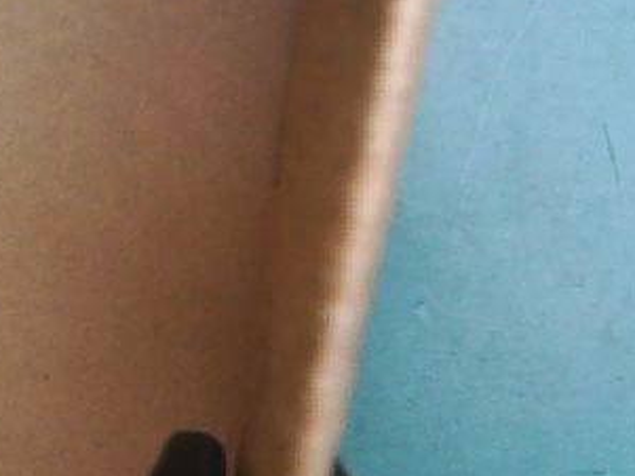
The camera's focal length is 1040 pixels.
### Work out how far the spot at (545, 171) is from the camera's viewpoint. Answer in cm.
20.1

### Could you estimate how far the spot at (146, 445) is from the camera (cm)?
18.9

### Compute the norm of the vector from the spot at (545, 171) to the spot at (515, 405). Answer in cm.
4.6

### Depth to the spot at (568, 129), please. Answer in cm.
20.0

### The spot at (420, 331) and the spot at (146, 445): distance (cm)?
5.7

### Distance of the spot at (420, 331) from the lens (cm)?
20.3

